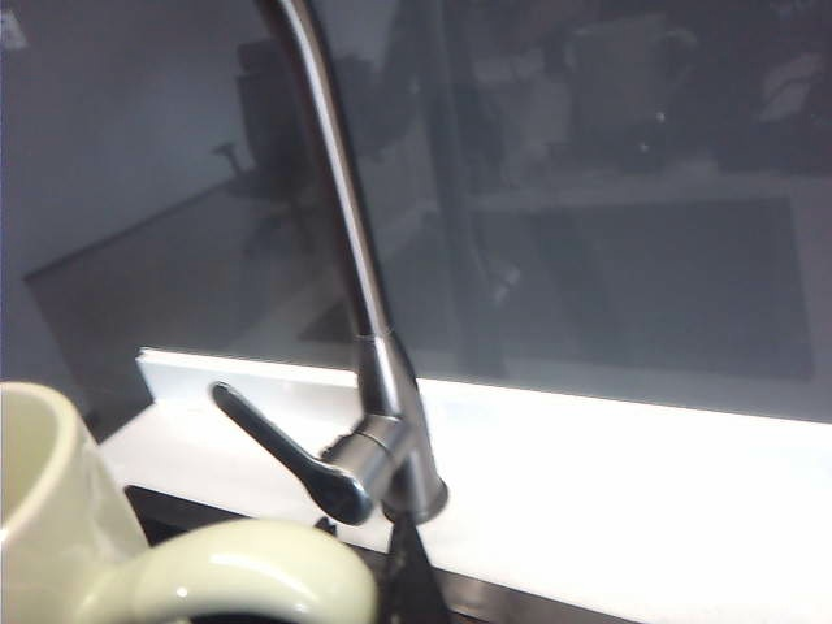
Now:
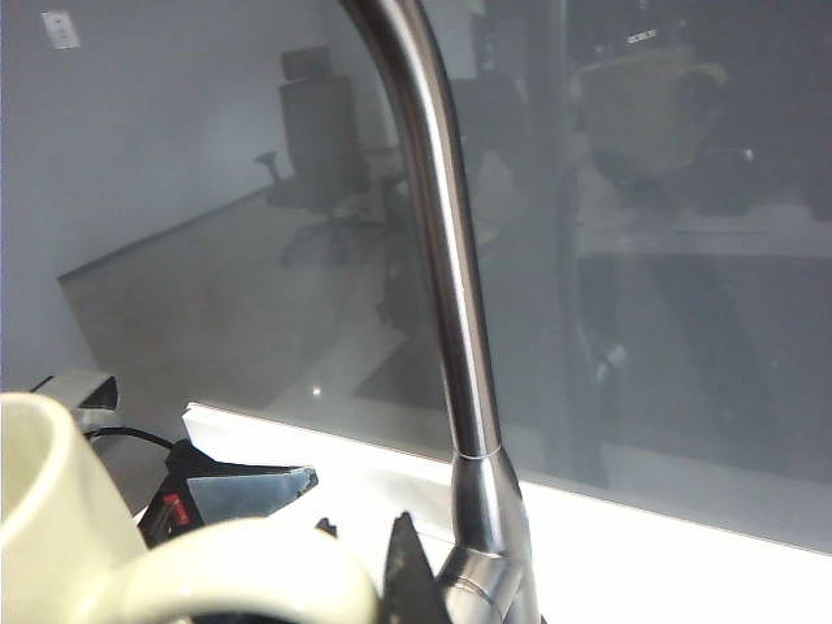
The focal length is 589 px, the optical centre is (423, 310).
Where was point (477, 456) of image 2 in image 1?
[371, 336]
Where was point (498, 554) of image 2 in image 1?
[395, 417]
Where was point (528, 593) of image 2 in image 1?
[424, 454]
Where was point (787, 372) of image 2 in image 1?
[608, 258]
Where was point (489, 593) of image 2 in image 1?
[386, 446]
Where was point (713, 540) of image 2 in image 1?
[570, 404]
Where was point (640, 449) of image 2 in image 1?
[513, 337]
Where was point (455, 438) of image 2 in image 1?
[355, 326]
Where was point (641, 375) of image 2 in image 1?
[506, 273]
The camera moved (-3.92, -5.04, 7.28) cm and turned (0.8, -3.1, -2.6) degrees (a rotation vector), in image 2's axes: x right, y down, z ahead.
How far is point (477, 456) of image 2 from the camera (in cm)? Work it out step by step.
Same point in image 1: (371, 336)
Lens distortion: small
Without the rotation = (371, 336) rotated by (-0.8, 3.1, 2.6) degrees = (402, 342)
Parallax in y = 342 - 456 = -114 px
Pixels from centre = 342 - 310 = 32 px
Depth = (focal length × move down - pixels from centre × move ahead) / parallax = (589 × (-5.04) - 32 × 7.28) / (-114) = (-2968.56 - 232.96) / (-114) = -3201.52 / (-114) = 28.1 cm
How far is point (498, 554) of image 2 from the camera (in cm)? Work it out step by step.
Same point in image 1: (395, 417)
Lens distortion: small
Without the rotation = (395, 417) rotated by (-0.8, 3.1, 2.6) degrees = (422, 425)
Parallax in y = 425 - 554 = -129 px
Pixels from centre = 425 - 310 = 115 px
Depth = (focal length × move down - pixels from centre × move ahead) / parallax = (589 × (-5.04) - 115 × 7.28) / (-129) = (-2968.56 - 837.2) / (-129) = -3805.76 / (-129) = 29.5 cm
